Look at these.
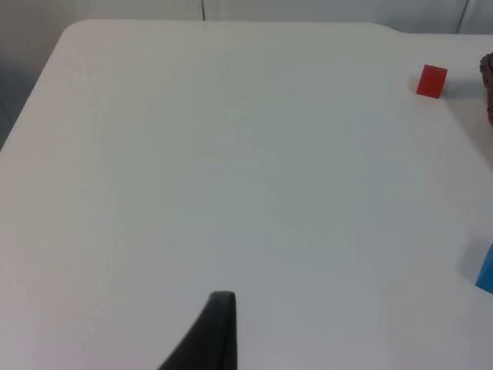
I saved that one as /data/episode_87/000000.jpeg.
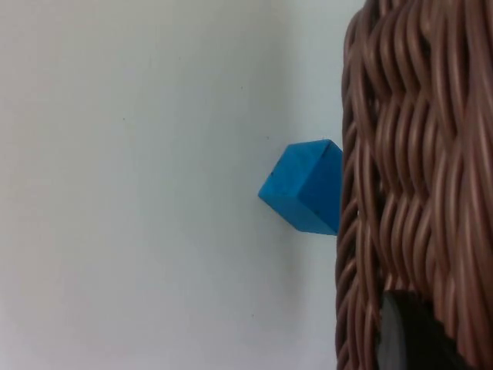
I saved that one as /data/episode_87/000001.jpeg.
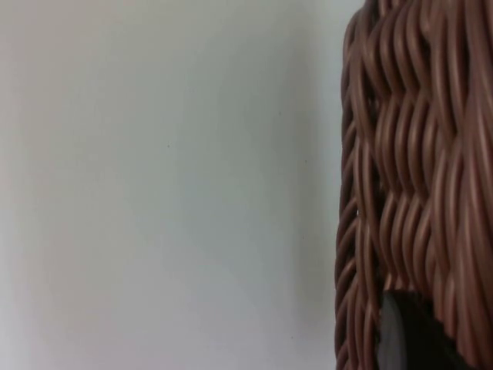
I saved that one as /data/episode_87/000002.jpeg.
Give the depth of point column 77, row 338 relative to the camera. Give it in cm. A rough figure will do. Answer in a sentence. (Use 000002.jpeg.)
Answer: The estimated depth of point column 77, row 338 from the camera is 29cm.
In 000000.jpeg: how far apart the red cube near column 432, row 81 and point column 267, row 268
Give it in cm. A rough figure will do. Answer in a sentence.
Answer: The estimated distance from point column 267, row 268 to the red cube near column 432, row 81 is 34cm.
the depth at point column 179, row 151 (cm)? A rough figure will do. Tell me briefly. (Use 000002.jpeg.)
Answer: Point column 179, row 151 appears at a camera distance of 32cm.
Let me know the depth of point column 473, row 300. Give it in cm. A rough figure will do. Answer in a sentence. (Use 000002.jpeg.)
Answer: The camera sees point column 473, row 300 at a depth of 9cm.
